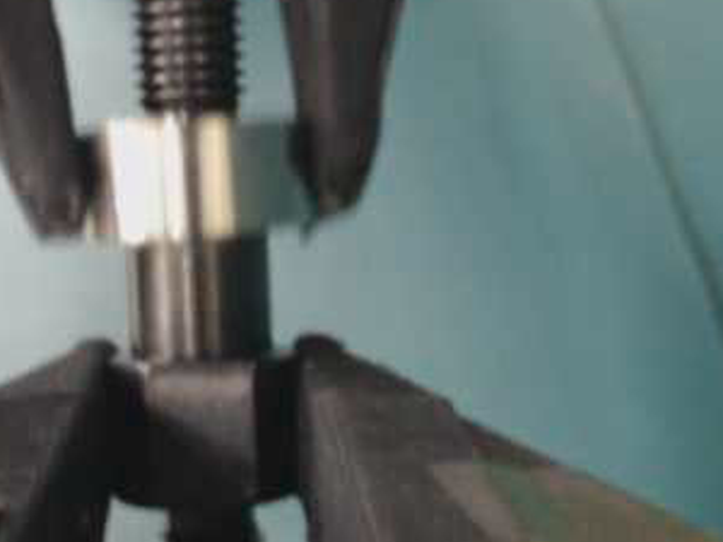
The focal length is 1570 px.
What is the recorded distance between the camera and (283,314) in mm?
455

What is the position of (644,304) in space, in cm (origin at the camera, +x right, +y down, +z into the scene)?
(8.0, 1.0, 45.4)

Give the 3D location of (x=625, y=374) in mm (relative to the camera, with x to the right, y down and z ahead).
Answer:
(72, 28, 436)

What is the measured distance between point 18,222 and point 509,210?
0.499 ft

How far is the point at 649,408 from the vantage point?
1.402 ft

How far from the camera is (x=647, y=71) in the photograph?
20.75 inches

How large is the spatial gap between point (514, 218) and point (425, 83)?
7.0cm

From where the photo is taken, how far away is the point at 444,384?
43.4cm

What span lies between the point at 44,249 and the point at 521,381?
0.497 feet

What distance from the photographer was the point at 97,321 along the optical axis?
0.454 m

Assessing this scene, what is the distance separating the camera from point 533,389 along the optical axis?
433 millimetres

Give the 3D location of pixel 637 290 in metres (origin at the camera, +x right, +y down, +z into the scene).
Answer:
(0.079, 0.006, 0.458)

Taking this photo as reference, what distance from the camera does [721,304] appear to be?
0.453 m

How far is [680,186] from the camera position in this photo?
0.488 metres

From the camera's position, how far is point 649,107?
514 mm
